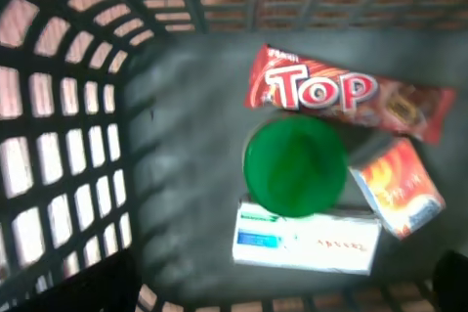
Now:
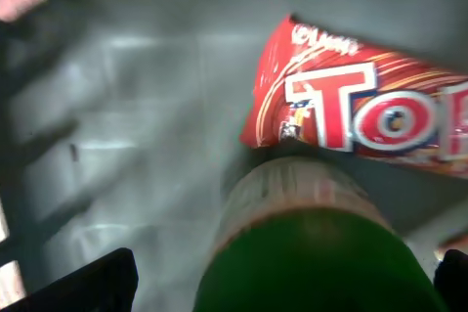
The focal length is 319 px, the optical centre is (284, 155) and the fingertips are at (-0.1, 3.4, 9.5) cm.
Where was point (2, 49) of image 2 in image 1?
[129, 59]
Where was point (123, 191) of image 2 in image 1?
[177, 137]
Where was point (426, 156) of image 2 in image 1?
[334, 110]
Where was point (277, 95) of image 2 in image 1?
[261, 80]
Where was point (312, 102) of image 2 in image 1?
[278, 83]
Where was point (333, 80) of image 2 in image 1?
[287, 73]
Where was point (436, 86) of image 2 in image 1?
[335, 75]
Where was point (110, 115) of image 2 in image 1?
[172, 96]
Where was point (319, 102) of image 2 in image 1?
[281, 83]
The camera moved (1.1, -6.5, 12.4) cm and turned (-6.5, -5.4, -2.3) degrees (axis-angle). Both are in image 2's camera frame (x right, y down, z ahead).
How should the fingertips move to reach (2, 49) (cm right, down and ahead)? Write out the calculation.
Match in image 1: (129, 59)
Lens distortion: small
With the camera's turn undone = (129, 59) rotated by (6.5, 5.4, 2.3) degrees = (164, 17)
Parallax in x = 164 − 2 = 162 px
Pixels from centre = 164 − 284 = -120 px
Depth = (focal length × move right − pixels from centre × move ahead) / parallax = (319 × 1.1 − (-120) × 12.4) / 162 = (350.9 − (-1488)) / 162 = 1838.9 / 162 = 11.4 cm
Right of the camera ≈ -10.3 cm
Down from the camera ≈ -3.8 cm
Offset = (right, down, depth) − fingertips = (-10.3, -3.8, 11.4) − (-0.1, 3.4, 9.5) = (-10.2, -7.2, 1.9) cm
Between the fingers? no
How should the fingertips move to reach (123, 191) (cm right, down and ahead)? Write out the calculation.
Match in image 1: (177, 137)
Lens distortion: small
With the camera's turn undone = (177, 137) rotated by (6.5, 5.4, 2.3) degrees = (210, 98)
Parallax in y = 98 − 191 = -93 px
Pixels from centre = 98 − 155 = -57 px
Depth = (focal length × move down − pixels from centre × move ahead) / parallax = (319 × (-6.5) − (-57) × 12.4) / (-93) = (-2073.5 − (-706.8)) / (-93) = -1366.7 / (-93) = 14.7 cm
Right of the camera = (x − centre x) × depth / focal length = (123 − 284) × 14.7 / 319 = -7.4 cm
Down from the camera = (y − centre y) × depth / focal length = (191 − 155) × 14.7 / 319 = 1.7 cm
Offset = (right, down, depth) − fingertips = (-7.4, 1.7, 14.7) − (-0.1, 3.4, 9.5) = (-7.3, -1.7, 5.2) cm
Between the fingers? no
